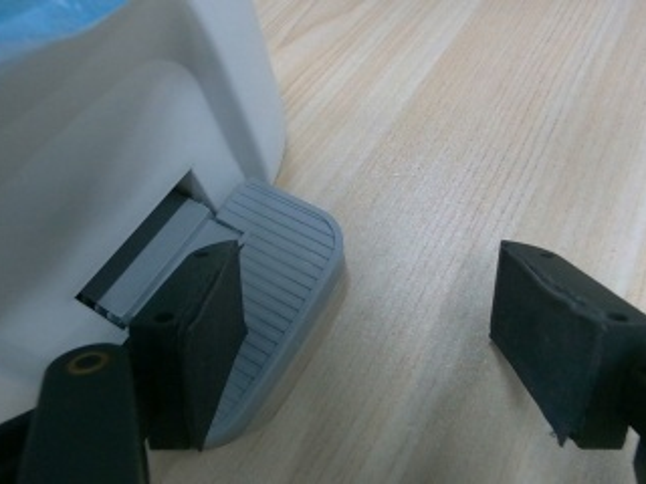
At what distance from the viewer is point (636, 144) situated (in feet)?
0.435

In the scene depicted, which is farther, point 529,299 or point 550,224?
point 550,224

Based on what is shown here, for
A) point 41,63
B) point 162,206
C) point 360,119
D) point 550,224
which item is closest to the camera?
point 41,63

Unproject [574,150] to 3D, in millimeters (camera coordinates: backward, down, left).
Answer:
(-136, -29, -80)

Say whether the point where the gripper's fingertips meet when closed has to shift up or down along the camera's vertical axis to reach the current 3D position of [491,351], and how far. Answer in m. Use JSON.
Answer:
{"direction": "down", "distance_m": 0.020}

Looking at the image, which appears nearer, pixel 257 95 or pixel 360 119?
pixel 257 95

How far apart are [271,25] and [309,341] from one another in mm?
157

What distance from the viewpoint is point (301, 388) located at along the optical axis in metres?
0.112

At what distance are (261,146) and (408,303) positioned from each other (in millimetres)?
60

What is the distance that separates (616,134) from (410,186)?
0.222ft

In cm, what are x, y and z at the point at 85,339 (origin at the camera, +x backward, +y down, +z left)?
(-8.6, 1.9, 4.6)

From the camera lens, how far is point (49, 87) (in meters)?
0.071

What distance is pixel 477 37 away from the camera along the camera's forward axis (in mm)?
174

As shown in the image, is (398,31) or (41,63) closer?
(41,63)

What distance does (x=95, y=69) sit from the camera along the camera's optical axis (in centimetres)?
7.7

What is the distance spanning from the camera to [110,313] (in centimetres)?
9.0

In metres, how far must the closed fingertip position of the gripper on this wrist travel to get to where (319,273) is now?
0.014

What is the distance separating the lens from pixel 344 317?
0.120 m

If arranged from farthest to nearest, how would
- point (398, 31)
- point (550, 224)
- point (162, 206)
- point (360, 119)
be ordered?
1. point (398, 31)
2. point (360, 119)
3. point (550, 224)
4. point (162, 206)

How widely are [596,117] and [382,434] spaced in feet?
0.397

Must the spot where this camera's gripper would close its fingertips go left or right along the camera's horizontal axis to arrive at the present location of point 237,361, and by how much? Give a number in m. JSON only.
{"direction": "left", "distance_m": 0.033}

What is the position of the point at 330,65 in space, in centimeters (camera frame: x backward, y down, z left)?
(-18.1, -7.3, -0.3)

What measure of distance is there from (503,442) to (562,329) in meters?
0.040

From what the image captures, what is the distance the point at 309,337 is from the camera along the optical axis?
0.119m

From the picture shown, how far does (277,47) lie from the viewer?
0.640 ft

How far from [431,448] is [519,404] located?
2.3cm

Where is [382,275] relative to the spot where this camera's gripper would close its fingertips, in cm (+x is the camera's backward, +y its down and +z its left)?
(-1.2, 0.2, -0.4)
